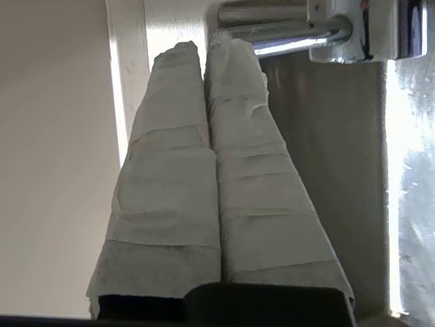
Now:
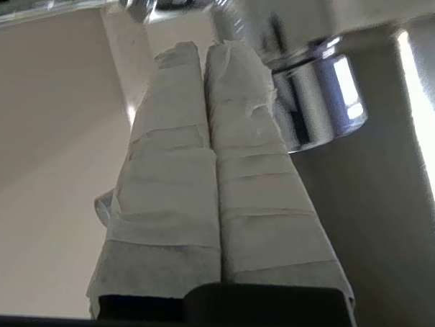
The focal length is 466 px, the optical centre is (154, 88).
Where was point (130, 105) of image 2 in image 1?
[115, 41]
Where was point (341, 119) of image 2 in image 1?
[411, 44]
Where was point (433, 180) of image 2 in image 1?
[390, 152]
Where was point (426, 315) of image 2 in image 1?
[355, 271]
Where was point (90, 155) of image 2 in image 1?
[65, 83]
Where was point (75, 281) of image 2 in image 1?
[29, 205]
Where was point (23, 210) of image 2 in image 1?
out of view
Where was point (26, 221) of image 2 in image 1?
out of view
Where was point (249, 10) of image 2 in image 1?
out of view
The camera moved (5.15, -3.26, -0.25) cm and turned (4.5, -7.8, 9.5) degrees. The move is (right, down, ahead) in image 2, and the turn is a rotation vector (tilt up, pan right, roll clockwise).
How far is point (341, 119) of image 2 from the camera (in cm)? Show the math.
Same point in image 1: (411, 44)
Lens distortion: small
Corrected for the turn = (411, 44) rotated by (-4.5, 7.8, -9.5) degrees = (489, 28)
Disparity in x = 489 - 341 = 148 px
Pixels from centre = 489 - 154 = 335 px
Depth = (focal length · move right - pixels from centre · move ahead) / disparity = (466 · 5.15 - 335 · (-0.25)) / 148 = (2399.9 - (-83.75)) / 148 = 2483.65 / 148 = 16.8 cm
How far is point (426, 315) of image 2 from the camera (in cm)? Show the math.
Same point in image 1: (355, 271)
Lens distortion: small
Corrected for the turn = (355, 271) rotated by (-4.5, 7.8, -9.5) degrees = (479, 285)
Disparity in x = 479 - 426 = 53 px
Pixels from centre = 479 - 154 = 325 px
Depth = (focal length · move right - pixels from centre · move ahead) / disparity = (466 · 5.15 - 325 · (-0.25)) / 53 = (2399.9 - (-81.25)) / 53 = 2481.15 / 53 = 46.8 cm
